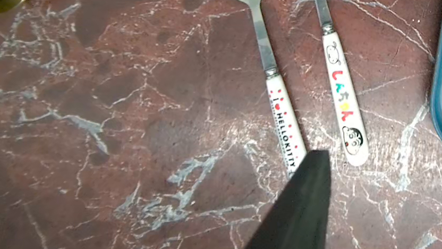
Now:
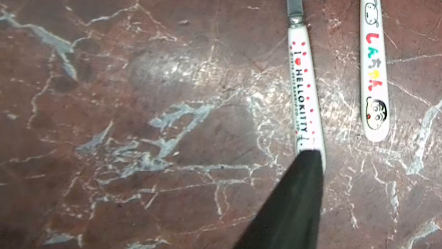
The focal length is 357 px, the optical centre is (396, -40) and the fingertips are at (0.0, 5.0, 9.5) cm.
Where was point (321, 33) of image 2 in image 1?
[296, 79]
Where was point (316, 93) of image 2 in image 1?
[300, 131]
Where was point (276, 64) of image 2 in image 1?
[263, 112]
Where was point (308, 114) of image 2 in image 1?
[294, 150]
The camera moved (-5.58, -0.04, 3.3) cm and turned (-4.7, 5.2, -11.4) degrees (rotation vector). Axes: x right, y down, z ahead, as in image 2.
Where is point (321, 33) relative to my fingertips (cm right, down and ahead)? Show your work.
Match in image 1: (296, 79)
Lens distortion: small
Corrected for the turn = (296, 79) rotated by (4.7, -5.2, 11.4) degrees = (244, 25)
Disparity in x = 244 − 321 = -77 px
Pixels from centre = 244 − 396 = -152 px
Depth = (focal length × move right − pixels from centre × move ahead) / disparity = (357 × (-5.58) − (-152) × 3.3) / (-77) = (-1992.06 − (-501.6)) / (-77) = -1490.46 / (-77) = 19.4 cm
Right of the camera ≈ -4.1 cm
Down from the camera ≈ 3.7 cm
From the fingertips = (right, down, depth) − fingertips = (-4.1, 3.7, 19.4) − (0.0, 5.0, 9.5) = (-4.1, -1.3, 9.9) cm
Between the fingers? no
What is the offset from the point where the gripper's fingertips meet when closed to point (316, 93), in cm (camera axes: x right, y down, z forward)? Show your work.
Match in image 1: (300, 131)
Lens distortion: small
Corrected for the turn = (300, 131) rotated by (4.7, -5.2, 11.4) degrees = (239, 76)
Disparity in x = 239 − 316 = -77 px
Pixels from centre = 239 − 396 = -157 px
Depth = (focal length × move right − pixels from centre × move ahead) / disparity = (357 × (-5.58) − (-157) × 3.3) / (-77) = (-1992.06 − (-518.1)) / (-77) = -1473.96 / (-77) = 19.1 cm
Right of the camera ≈ -4.2 cm
Down from the camera ≈ 6.6 cm
From the fingertips = (right, down, depth) − fingertips = (-4.2, 6.6, 19.1) − (0.0, 5.0, 9.5) = (-4.2, 1.6, 9.6) cm
Between the fingers? no
